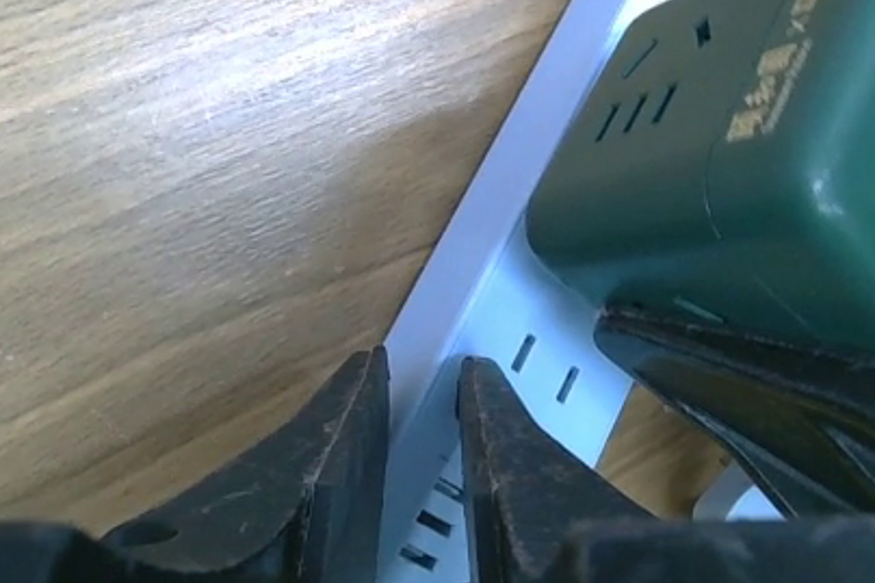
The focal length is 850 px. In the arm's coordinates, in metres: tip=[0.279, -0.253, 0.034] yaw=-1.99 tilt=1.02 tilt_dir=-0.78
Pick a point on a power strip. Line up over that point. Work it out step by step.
Power strip: pixel (486, 300)
Spot straight below the gripper: (423, 371)
Offset right in the picture ≈ 0.011 m
Offset up in the picture ≈ 0.012 m
Picture right, in the arm's axes = (cos(yaw), sin(yaw)) = (cos(-1.99), sin(-1.99)) = (-0.407, -0.913)
Picture up, in the arm's axes = (-sin(yaw), cos(yaw)) = (0.913, -0.407)
Move = offset right * picture right + offset up * picture up = 0.011 * (-0.407, -0.913) + 0.012 * (0.913, -0.407) = (0.006, -0.015) m
New position = tip + move = (0.279, -0.253) + (0.006, -0.015) = (0.285, -0.268) m
Distance to move = sqrt(0.006^2 + (-0.015)^2) = 0.016 m
Lined up to begin with (within 0.02 m)? 0.016 < 0.02, so yes
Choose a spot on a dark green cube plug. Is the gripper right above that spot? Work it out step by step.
Dark green cube plug: pixel (832, 146)
Spot straight below the gripper: (423, 371)
Offset right in the picture ≈ 0.014 m
Offset up in the picture ≈ 0.029 m
Picture right, in the arm's axes = (cos(yaw), sin(yaw)) = (cos(-1.99), sin(-1.99)) = (-0.407, -0.913)
Picture up, in the arm's axes = (-sin(yaw), cos(yaw)) = (0.913, -0.407)
Move = offset right * picture right + offset up * picture up = 0.014 * (-0.407, -0.913) + 0.029 * (0.913, -0.407) = (0.021, -0.025) m
New position = tip + move = (0.279, -0.253) + (0.021, -0.025) = (0.300, -0.278) m
Distance to move = sqrt(0.021^2 + (-0.025)^2) = 0.033 m
Lined up (within 0.02 m)? 0.033 >= 0.02, so no
